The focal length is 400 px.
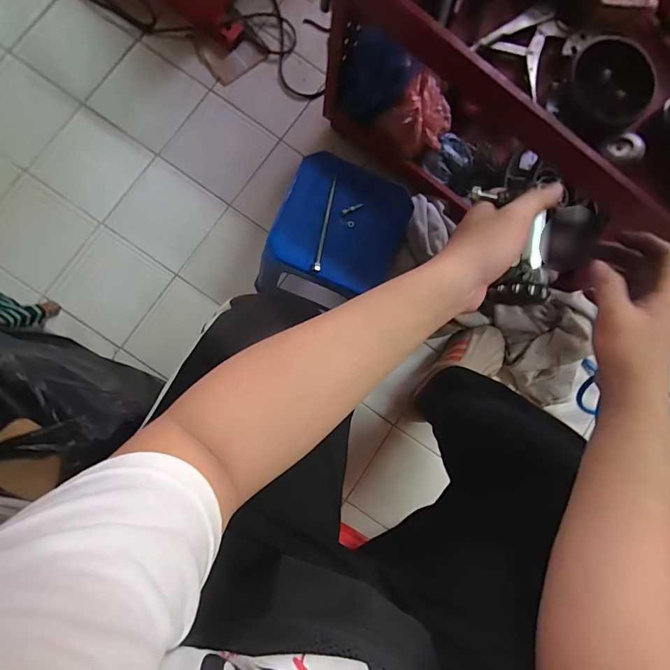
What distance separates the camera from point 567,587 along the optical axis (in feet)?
1.06

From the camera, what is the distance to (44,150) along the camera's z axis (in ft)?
3.03

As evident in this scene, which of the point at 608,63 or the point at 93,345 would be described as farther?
the point at 93,345

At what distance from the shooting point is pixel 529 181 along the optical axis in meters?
0.90

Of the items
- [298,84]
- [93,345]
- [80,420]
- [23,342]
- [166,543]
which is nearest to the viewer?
[166,543]

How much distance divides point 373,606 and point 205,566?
15.7cm

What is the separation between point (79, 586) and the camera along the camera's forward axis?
15.2cm

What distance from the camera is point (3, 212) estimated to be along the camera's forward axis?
0.91 m

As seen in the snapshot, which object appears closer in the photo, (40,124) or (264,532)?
(264,532)

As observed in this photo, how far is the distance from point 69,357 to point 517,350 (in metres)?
0.93

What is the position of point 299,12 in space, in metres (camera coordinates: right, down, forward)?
(-0.089, -0.812, 1.013)

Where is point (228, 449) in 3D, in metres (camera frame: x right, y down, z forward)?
(-0.073, 0.078, 0.274)

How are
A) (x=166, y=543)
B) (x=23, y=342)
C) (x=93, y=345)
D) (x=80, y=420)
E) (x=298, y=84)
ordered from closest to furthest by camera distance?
1. (x=166, y=543)
2. (x=80, y=420)
3. (x=23, y=342)
4. (x=93, y=345)
5. (x=298, y=84)

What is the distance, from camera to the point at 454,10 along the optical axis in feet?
2.05

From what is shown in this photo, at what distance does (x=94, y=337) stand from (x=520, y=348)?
0.94m

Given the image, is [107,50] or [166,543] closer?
[166,543]

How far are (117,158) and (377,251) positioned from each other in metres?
0.68

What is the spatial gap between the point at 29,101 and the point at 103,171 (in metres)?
0.22

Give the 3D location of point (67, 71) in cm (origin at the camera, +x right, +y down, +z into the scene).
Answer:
(-67.3, -66.3, 101.0)

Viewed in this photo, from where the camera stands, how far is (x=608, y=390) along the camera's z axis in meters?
0.35

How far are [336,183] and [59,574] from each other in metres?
0.66

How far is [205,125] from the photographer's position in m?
0.96

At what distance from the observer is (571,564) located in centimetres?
33.1
